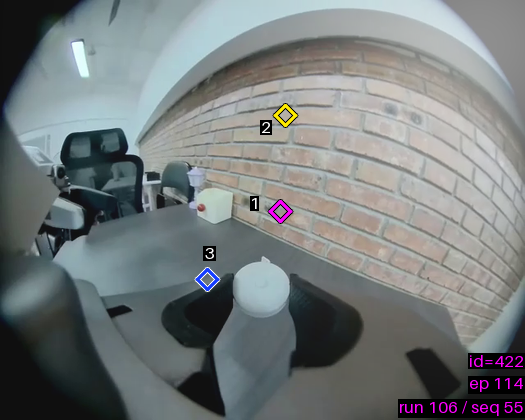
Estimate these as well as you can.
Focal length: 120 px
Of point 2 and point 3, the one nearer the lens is point 3.
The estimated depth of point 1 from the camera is 39.9 cm.
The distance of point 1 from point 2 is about 30.3 cm.
